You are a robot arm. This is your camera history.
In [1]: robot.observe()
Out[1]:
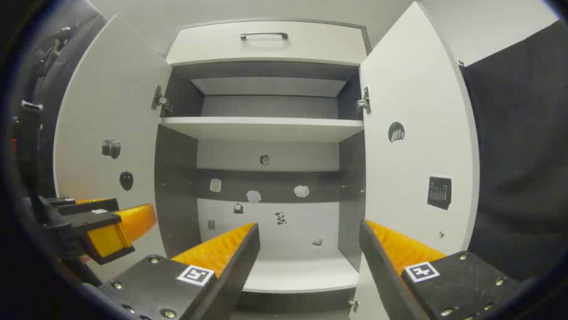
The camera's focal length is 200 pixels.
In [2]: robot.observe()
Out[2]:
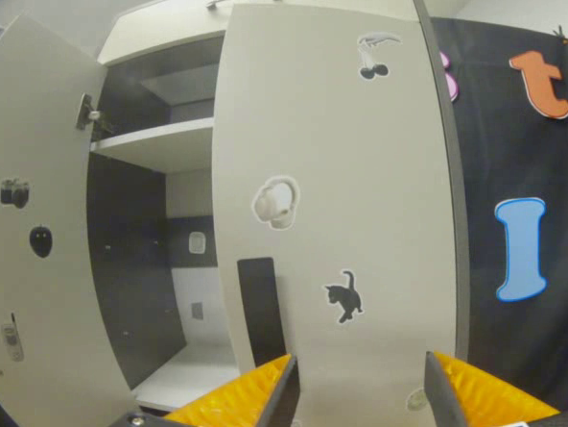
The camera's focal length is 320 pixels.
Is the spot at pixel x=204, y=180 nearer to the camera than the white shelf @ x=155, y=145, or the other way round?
The white shelf @ x=155, y=145.
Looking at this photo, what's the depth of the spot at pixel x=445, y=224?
Approx. 306 mm.
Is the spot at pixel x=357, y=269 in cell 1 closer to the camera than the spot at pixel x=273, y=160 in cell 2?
No.
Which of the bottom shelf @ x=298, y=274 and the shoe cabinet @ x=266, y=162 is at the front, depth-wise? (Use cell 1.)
The bottom shelf.
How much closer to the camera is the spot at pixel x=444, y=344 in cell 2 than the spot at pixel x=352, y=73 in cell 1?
126 mm.
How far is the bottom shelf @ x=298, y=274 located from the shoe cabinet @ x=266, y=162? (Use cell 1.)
Approx. 408 mm.
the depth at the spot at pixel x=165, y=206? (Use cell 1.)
Approx. 432 mm.
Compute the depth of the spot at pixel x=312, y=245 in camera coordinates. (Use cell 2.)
Approx. 304 mm.
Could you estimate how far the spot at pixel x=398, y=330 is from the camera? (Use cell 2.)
Approx. 299 mm.
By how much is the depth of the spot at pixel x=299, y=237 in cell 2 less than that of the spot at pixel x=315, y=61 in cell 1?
82 mm.
